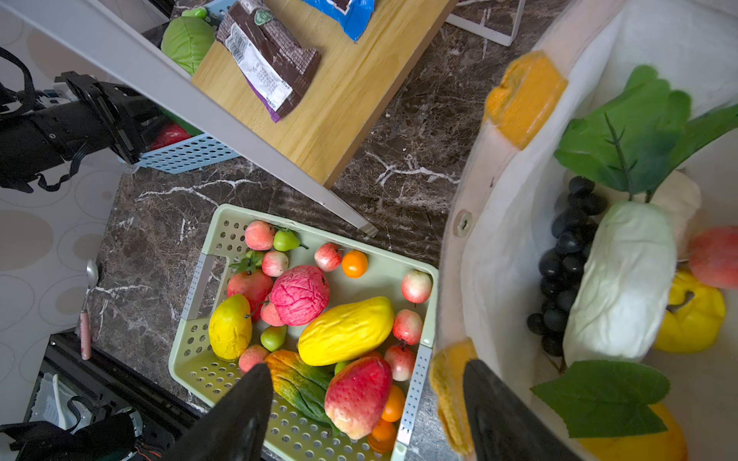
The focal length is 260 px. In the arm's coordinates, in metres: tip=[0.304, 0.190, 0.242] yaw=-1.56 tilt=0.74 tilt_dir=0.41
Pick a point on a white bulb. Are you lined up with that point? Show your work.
White bulb: pixel (623, 279)
Going straight down, the gripper lands at: (421, 322)
Error right in the image ≈ 0.136 m
Error up in the image ≈ 0.033 m
Image right, in the arm's axes = (cos(yaw), sin(yaw)) = (cos(-1.56), sin(-1.56)) = (0.011, -1.000)
Image up, in the arm's axes = (-sin(yaw), cos(yaw)) = (1.000, 0.011)
Move = error right × image right + error up × image up = 0.136 × (0.011, -1.000) + 0.033 × (1.000, 0.011) = (0.034, -0.136) m
New position = tip + move = (0.304, 0.190) + (0.034, -0.136) = (0.338, 0.054) m
Distance to move = √(0.034² + (-0.136)²) = 0.140 m
Lined up (within 0.02 m)? 0.140 ≥ 0.02, so no
